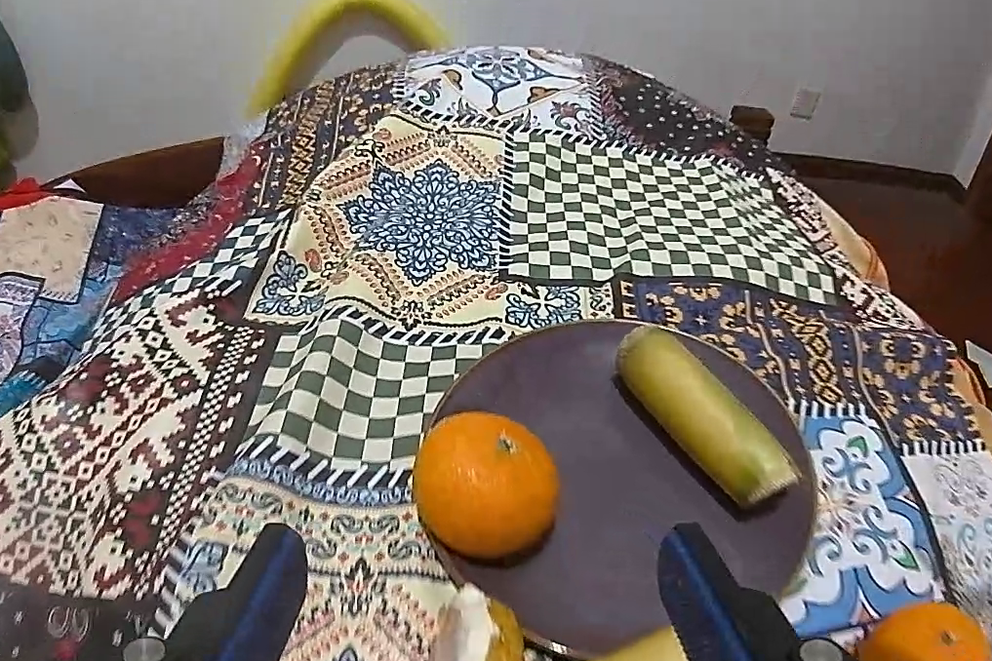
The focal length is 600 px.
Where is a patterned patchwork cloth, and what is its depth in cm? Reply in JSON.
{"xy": [432, 209], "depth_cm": 45.8}
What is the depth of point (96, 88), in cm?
113.1
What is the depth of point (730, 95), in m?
1.448
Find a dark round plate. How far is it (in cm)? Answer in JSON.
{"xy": [583, 592], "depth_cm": 25.0}
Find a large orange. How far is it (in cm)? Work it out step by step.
Position in the image: (486, 482)
Edge pixels: (413, 472), (556, 500)
Span in the image = sqrt((556 - 413)**2 + (500 - 472)**2) = 146 px
Real span ~ 6.0 cm
Depth = focal length * real span / span in the image = 600 * 6.0 / 146 = 24.7 cm
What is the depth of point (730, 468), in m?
0.262
